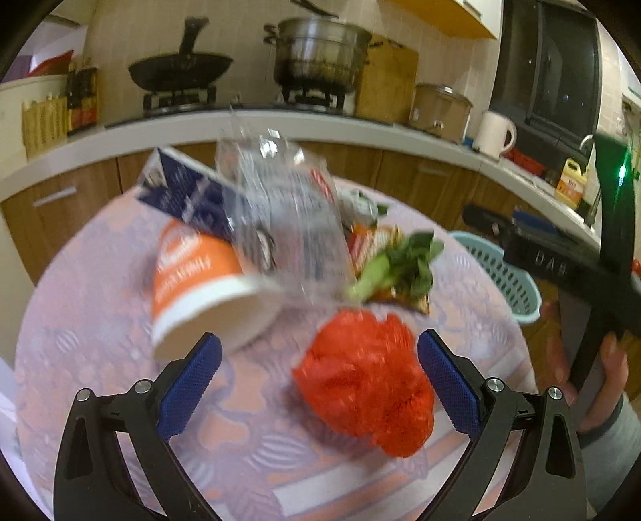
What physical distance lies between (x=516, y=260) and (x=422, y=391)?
0.291 feet

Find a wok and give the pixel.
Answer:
(180,72)

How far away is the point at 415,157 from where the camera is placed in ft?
1.946

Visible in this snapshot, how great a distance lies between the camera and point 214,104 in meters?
0.559

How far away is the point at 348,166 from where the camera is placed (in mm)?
544

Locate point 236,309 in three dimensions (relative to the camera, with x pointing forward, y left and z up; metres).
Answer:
(0.137, 0.049, -0.026)

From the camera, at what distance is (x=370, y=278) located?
0.663ft

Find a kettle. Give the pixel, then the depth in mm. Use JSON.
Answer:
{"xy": [495, 132], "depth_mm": 801}

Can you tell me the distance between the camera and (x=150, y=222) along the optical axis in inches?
9.71

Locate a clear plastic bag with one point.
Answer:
(289, 225)

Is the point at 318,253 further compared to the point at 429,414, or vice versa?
the point at 318,253

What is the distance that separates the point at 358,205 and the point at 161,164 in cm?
17.3

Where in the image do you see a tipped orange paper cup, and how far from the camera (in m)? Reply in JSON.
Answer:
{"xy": [200, 291], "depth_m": 0.126}

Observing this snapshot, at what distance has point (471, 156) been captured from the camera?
66.0cm

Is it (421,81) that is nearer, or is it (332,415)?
(332,415)

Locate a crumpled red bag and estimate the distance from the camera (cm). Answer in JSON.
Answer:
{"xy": [367, 387], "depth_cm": 10.3}

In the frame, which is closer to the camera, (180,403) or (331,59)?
(180,403)

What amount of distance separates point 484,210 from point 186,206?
0.683 ft

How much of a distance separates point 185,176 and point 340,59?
0.676 meters

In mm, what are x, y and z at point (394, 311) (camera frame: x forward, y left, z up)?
(212, -67, -41)

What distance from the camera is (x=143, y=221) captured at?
24.6 cm

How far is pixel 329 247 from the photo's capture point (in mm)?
185

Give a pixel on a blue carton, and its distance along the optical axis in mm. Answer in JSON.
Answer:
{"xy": [188, 196], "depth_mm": 146}
